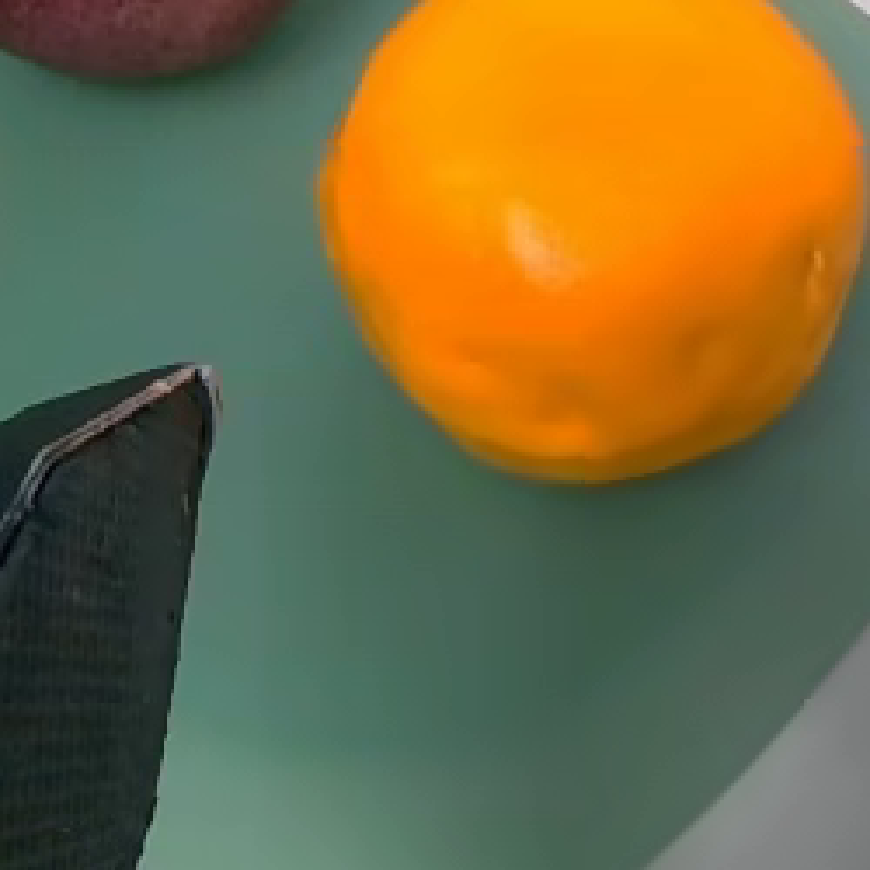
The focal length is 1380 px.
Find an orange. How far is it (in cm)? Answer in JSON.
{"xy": [593, 207], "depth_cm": 16.2}
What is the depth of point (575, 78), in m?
0.17
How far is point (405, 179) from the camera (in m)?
0.17
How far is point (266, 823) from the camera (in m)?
0.17
